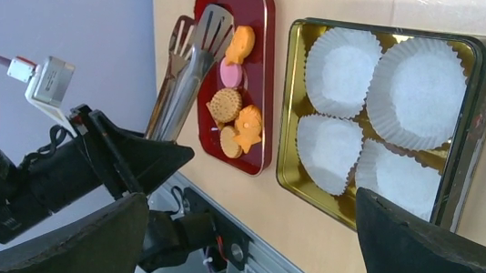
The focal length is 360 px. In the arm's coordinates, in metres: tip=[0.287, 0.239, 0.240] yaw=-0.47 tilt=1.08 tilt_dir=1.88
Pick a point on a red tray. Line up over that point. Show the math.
Red tray: pixel (249, 4)
Going straight down, the gripper lands at: (444, 149)
Error right in the image ≈ -0.270 m
Error up in the image ≈ 0.143 m
Image right, in the arm's axes = (cos(yaw), sin(yaw)) = (cos(-0.47), sin(-0.47)) = (0.892, -0.453)
Image up, in the arm's axes = (-sin(yaw), cos(yaw)) = (0.453, 0.892)
Move = error right × image right + error up × image up = -0.270 × (0.892, -0.453) + 0.143 × (0.453, 0.892) = (-0.176, 0.250) m
Target = tip + move = (0.287, 0.239) + (-0.176, 0.250) = (0.111, 0.489) m
Length of the move = √((-0.176)² + 0.250²) = 0.306 m
Lined up already (within 0.02 m)? 0.306 ≥ 0.02, so no
